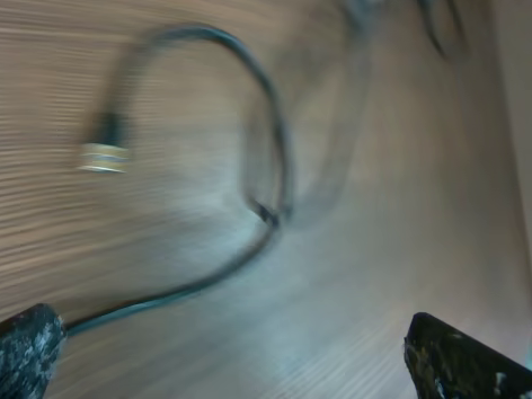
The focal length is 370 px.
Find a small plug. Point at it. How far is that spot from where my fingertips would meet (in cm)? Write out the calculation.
Where the fingertips would meet: at (233, 326), depth ≈ 9.5 cm
Small plug: at (105, 156), depth ≈ 18.7 cm
Forward = object depth − fingertip depth = 18.7 − 9.5 = 9.2 cm
Right of the fingertips ≈ -6.7 cm
Down from the fingertips ≈ -5.5 cm
Straight-line distance = √(forward² + right² + down²) = √(9.2² + (-6.7)² + (-5.5)²) = 12.6 cm
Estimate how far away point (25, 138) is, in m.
0.164
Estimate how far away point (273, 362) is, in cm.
25.0
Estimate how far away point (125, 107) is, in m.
0.197
